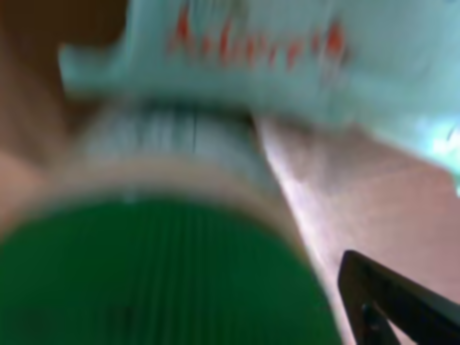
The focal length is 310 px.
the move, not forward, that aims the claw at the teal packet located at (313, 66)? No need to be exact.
Right by 0.03 meters / up by 0.06 meters
